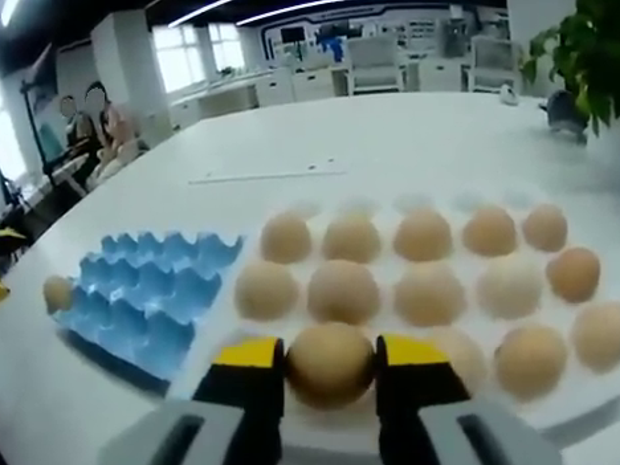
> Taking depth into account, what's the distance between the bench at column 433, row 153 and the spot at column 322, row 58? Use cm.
245.6cm.
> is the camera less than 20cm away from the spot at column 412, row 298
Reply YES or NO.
YES.
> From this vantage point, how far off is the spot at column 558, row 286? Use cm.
11.7cm.
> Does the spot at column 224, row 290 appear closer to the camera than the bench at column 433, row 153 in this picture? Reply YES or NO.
YES.
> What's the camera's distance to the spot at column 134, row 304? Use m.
0.196m.
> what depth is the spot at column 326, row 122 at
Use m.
0.620m.
